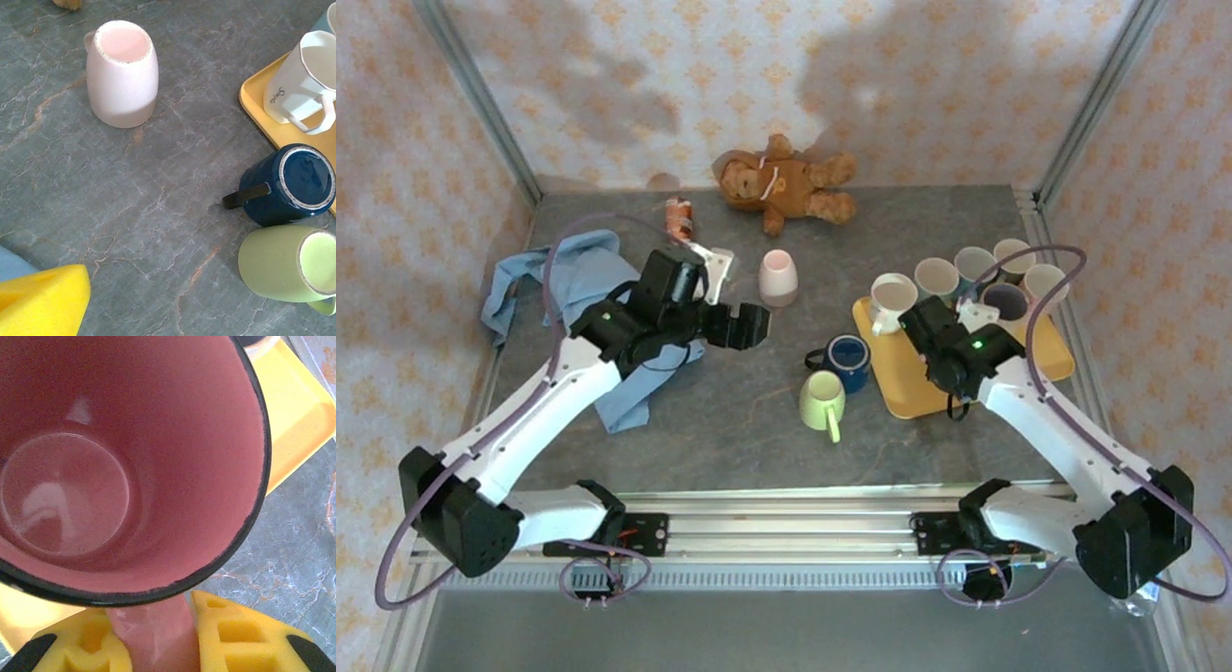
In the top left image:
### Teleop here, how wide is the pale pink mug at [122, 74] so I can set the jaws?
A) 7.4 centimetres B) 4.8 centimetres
A) 7.4 centimetres

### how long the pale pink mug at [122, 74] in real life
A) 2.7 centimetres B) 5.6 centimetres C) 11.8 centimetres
C) 11.8 centimetres

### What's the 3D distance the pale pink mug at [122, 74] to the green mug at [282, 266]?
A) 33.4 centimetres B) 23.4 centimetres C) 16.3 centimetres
B) 23.4 centimetres

